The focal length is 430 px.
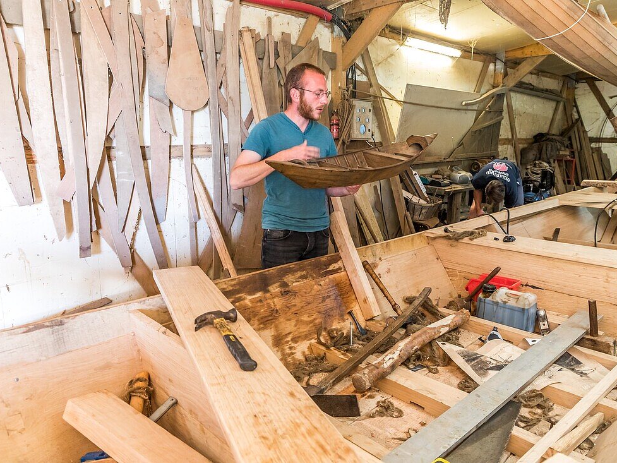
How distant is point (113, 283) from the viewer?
2860 millimetres

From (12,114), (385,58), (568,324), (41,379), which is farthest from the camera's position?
(385,58)

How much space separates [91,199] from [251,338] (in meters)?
1.93

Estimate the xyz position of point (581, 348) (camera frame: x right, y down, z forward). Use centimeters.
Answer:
(109, 47, 171)

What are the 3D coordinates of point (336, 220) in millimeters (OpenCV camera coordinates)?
(147, -57, 2266)

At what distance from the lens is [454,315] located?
6.23ft

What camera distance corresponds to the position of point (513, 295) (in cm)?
199

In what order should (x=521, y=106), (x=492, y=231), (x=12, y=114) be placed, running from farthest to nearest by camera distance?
(x=521, y=106)
(x=492, y=231)
(x=12, y=114)

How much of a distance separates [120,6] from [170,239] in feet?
4.95

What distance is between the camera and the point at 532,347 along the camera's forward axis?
1656 millimetres

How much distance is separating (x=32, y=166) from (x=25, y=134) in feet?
0.62

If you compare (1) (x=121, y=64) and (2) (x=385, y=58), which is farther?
(2) (x=385, y=58)

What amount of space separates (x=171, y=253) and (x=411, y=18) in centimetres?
342

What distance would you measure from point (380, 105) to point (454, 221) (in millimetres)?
1651

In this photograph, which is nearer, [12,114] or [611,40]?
[12,114]

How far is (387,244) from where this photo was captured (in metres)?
2.28

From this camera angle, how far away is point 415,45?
5071mm

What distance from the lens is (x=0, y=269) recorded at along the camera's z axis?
7.99ft

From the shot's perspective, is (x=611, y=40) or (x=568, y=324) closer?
(x=568, y=324)

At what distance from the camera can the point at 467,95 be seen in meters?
5.47

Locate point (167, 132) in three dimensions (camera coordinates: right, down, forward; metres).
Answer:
(-0.97, -0.67, 2.89)

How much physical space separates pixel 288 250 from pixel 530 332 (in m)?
1.19

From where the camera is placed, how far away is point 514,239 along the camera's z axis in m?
2.27
